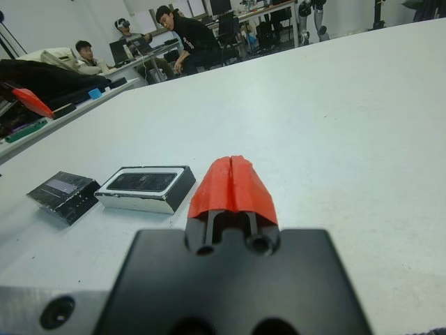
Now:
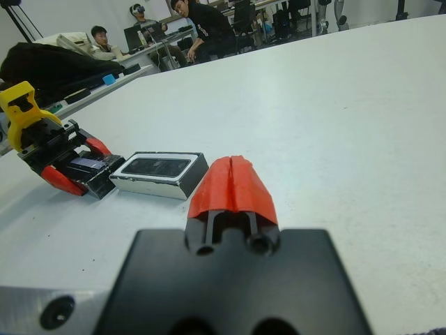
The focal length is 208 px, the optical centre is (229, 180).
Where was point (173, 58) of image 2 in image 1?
[160, 70]
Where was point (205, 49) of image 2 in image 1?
[192, 61]
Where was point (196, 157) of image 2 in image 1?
[182, 170]
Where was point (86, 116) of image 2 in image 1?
[71, 132]
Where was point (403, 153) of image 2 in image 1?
[381, 159]
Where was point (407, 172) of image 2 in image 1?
[385, 176]
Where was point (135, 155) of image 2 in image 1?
[121, 170]
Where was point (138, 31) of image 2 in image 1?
[124, 45]
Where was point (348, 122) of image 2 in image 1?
[329, 130]
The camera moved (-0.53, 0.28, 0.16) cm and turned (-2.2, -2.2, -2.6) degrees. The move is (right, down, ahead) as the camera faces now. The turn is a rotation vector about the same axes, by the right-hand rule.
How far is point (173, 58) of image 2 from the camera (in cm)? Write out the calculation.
Match in image 1: (160, 70)
Lens distortion: small
With the camera's turn undone = (160, 70) rotated by (2.2, 2.2, 2.6) degrees = (173, 58)
Disparity in x = 173 − 173 = 0 px, too small to triangulate
Depth by eye ≈ 250.6 cm
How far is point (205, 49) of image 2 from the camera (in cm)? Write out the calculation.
Match in image 1: (192, 61)
Lens distortion: small
With the camera's turn undone = (192, 61) rotated by (2.2, 2.2, 2.6) degrees = (205, 49)
Disparity in x = 205 − 205 = 0 px, too small to triangulate
Depth by eye ≈ 205.0 cm
